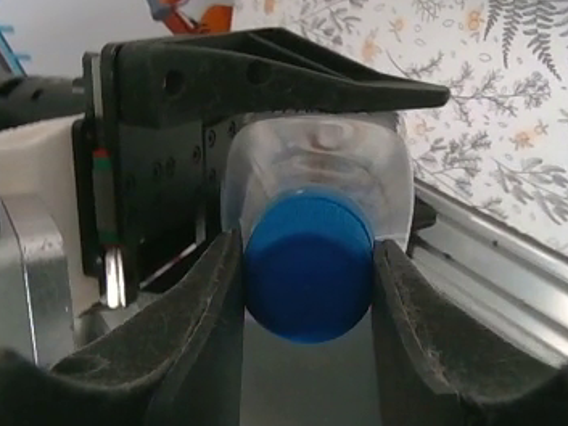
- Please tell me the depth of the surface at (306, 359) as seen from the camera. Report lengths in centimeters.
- Its depth is about 68.1 cm.
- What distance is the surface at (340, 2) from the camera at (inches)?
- The depth is 22.5 in.
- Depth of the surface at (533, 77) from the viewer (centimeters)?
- Somewhere near 41.2 cm.
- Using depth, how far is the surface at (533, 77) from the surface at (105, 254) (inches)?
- roughly 12.8 in
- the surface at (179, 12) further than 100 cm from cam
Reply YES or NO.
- NO.
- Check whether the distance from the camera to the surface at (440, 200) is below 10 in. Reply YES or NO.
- NO.
